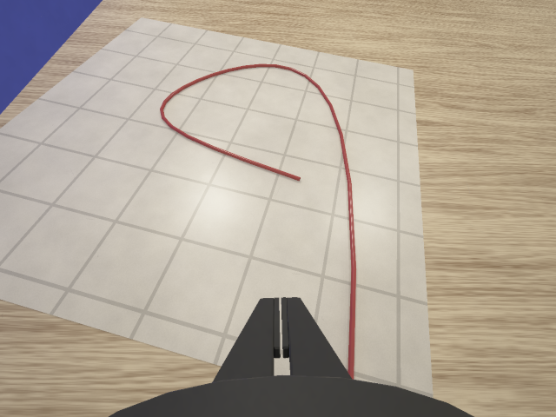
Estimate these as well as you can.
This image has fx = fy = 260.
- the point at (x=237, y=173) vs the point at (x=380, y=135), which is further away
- It's the point at (x=380, y=135).
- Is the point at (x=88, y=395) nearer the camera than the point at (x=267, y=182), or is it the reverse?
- It looks like the point at (x=88, y=395) is nearer.
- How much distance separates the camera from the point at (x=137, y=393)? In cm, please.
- 16.2 cm from the camera.
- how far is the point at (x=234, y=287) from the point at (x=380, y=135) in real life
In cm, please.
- roughly 23.3 cm
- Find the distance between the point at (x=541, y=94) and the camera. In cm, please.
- Close to 37.6 cm.
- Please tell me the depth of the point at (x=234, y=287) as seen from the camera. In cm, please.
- About 20.0 cm from the camera.
